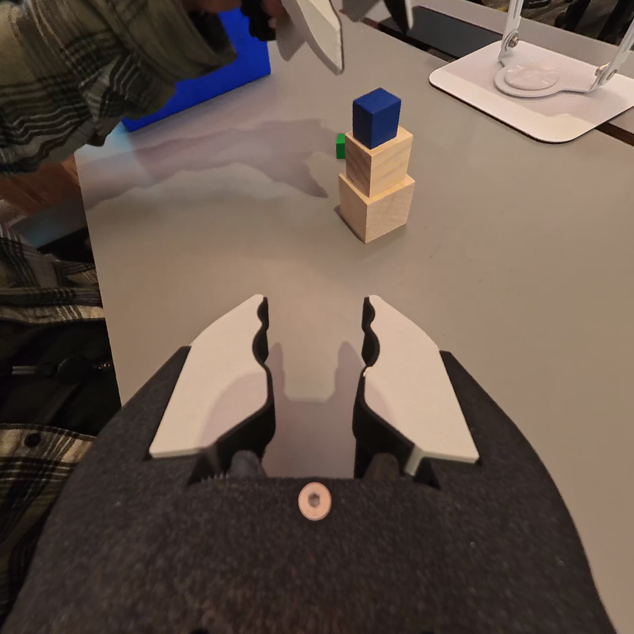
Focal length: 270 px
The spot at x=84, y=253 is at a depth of 468 millimetres.
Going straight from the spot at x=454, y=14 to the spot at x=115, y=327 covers 755 millimetres.
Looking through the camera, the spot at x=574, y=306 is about 220 millimetres away.
